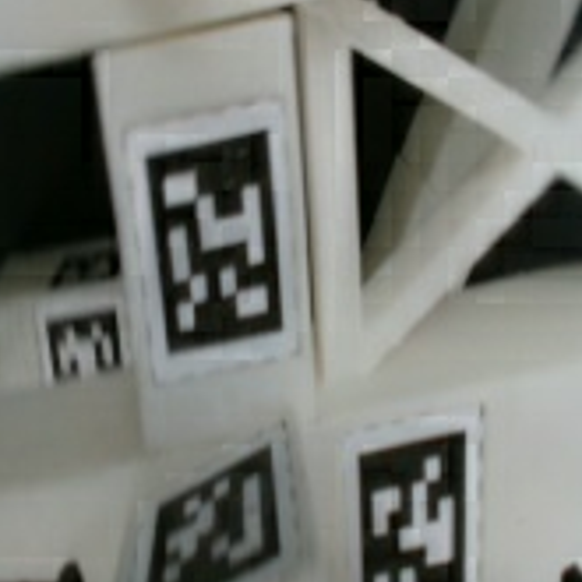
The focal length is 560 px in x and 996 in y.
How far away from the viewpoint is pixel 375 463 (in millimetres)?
102

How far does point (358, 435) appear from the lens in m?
0.10

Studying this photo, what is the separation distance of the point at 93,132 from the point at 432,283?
12.4 cm

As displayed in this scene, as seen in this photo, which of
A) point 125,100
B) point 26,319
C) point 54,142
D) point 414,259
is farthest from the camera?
point 54,142

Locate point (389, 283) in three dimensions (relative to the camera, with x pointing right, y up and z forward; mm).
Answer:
(19, 1, 108)

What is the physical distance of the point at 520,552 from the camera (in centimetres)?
10.7

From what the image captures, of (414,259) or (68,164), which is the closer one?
(414,259)

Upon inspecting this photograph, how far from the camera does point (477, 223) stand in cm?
10.6

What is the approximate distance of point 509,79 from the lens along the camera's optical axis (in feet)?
0.53

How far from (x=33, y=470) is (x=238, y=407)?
0.04 m

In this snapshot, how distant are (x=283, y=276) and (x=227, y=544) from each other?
27mm

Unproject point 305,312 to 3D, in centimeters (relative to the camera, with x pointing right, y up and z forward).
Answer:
(0.2, -0.2, 9.6)

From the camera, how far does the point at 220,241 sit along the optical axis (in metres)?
0.09

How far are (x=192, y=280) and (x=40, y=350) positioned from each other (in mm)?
92

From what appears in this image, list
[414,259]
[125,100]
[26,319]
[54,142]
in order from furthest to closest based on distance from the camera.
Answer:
[54,142] → [26,319] → [414,259] → [125,100]

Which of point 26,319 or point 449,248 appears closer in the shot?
point 449,248

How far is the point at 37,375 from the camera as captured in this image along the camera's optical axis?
0.539 ft

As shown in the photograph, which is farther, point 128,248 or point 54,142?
point 54,142

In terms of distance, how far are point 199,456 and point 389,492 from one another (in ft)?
0.12

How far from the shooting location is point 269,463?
0.297ft

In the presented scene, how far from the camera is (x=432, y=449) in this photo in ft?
0.34

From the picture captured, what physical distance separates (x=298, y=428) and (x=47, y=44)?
52mm

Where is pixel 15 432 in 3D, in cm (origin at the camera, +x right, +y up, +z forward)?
(-5.2, -1.5, 10.5)
